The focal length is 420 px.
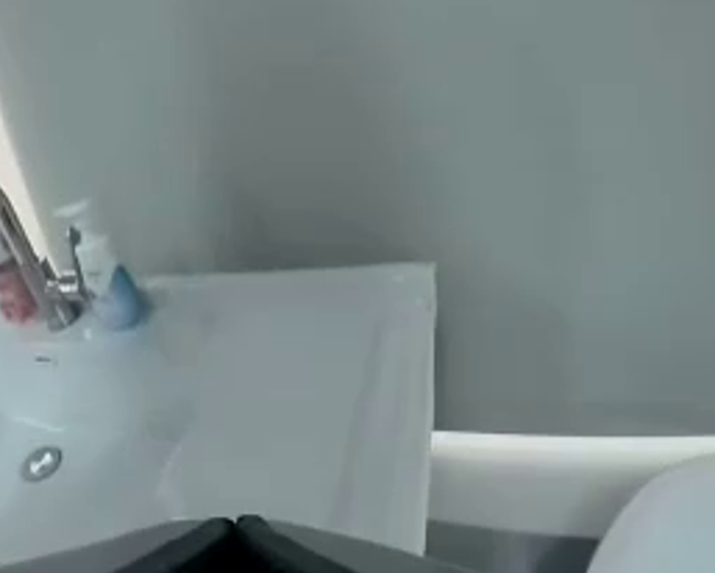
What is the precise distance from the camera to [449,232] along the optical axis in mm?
590

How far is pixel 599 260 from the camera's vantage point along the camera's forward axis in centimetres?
56.6

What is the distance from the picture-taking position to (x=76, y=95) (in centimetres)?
58.2

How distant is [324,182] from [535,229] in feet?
0.948

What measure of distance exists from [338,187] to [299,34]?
0.689 feet

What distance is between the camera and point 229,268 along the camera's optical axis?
674 millimetres

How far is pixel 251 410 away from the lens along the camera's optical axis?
1.205 feet

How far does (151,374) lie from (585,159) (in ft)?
1.913

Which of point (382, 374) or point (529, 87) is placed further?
point (529, 87)

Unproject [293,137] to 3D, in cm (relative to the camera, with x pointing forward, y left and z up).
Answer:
(56.7, 8.2, 20.8)

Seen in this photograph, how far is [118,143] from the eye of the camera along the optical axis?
61.0cm

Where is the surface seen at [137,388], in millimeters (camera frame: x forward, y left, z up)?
(441, 256, -122)

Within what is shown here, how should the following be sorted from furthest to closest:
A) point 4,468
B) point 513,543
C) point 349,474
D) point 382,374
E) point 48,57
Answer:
point 513,543
point 48,57
point 4,468
point 382,374
point 349,474

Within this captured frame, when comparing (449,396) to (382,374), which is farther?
(449,396)

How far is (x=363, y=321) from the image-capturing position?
0.428 meters

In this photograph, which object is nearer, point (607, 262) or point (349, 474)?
point (349, 474)

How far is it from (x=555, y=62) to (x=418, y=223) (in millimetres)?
263

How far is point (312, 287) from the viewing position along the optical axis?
477 millimetres

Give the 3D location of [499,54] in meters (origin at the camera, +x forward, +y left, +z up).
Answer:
(0.482, -0.179, 0.271)

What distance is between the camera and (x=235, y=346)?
1.412ft

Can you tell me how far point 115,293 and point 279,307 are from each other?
0.202 metres

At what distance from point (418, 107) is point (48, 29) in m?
0.621

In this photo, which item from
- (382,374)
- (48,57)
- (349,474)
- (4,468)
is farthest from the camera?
(48,57)
